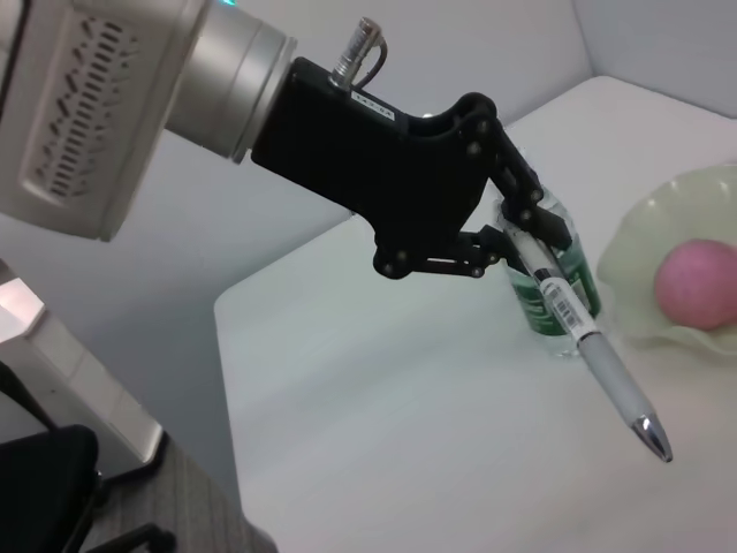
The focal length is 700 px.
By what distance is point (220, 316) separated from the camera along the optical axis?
2.869 ft

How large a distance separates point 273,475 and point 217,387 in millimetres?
421

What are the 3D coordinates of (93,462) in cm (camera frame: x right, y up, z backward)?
(-60.1, -39.2, -149.8)

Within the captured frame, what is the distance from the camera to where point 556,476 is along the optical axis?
484 mm

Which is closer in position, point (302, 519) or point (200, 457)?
point (302, 519)

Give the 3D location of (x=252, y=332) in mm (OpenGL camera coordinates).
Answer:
(-144, -63, -811)

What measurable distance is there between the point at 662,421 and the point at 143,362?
0.700 m

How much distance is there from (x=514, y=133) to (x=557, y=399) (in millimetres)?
471

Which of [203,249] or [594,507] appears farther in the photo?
[203,249]

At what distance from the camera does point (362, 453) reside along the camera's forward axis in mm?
583

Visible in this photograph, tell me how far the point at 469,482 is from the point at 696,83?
505 mm

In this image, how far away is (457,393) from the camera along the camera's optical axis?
0.588 meters

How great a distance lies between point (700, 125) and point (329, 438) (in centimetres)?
50.1

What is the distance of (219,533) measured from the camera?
1.650m

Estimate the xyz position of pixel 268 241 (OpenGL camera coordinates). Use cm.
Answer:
(-14.3, 4.9, -92.7)

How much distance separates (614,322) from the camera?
57.4cm

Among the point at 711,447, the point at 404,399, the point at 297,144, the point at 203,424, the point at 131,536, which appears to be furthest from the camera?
the point at 131,536

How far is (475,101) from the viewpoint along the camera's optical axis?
1.143ft

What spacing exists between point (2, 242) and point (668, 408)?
0.743m

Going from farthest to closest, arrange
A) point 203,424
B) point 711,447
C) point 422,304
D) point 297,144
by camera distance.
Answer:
point 203,424 > point 422,304 > point 711,447 > point 297,144

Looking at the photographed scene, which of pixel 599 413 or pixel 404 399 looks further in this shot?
pixel 404 399

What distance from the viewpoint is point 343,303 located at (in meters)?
0.773

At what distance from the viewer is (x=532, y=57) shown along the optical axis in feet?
3.008
